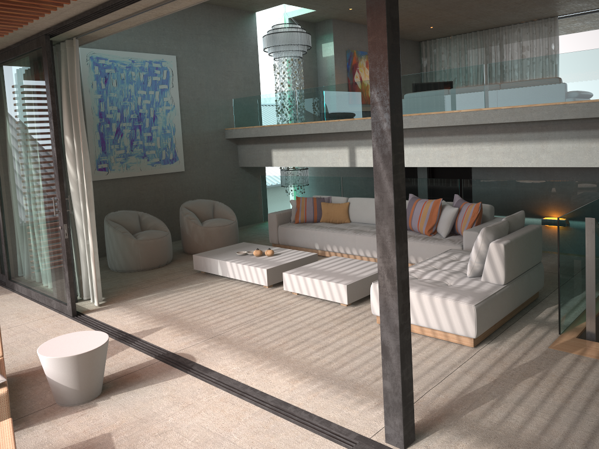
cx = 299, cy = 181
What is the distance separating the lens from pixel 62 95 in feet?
18.8

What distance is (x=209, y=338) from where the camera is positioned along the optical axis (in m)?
4.62

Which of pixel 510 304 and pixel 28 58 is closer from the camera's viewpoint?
pixel 510 304

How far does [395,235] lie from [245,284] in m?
3.82

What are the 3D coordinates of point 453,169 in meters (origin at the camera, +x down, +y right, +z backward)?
(-0.21, 2.72, -9.12)

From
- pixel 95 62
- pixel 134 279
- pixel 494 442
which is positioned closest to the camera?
pixel 494 442

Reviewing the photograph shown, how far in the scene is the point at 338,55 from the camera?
11706 mm

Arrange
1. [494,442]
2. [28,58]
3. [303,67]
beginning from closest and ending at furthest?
[494,442]
[28,58]
[303,67]

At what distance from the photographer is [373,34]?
271 cm

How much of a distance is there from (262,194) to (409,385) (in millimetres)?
7935

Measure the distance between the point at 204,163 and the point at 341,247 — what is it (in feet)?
12.1

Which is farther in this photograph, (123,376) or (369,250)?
(369,250)

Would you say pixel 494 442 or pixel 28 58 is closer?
pixel 494 442

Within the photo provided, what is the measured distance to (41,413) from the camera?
3523 millimetres

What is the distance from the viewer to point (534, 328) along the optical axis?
4.43 meters

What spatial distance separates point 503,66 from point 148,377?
5376 millimetres

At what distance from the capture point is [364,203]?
774 cm

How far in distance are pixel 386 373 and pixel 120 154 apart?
21.9 ft

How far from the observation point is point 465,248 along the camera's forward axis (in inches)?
232

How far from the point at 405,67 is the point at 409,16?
3.10 meters

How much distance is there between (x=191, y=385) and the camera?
3.80m

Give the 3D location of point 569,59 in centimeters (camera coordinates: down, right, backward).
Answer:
(-141, 312, -597)

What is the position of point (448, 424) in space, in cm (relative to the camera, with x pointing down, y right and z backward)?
(145, 89, -308)
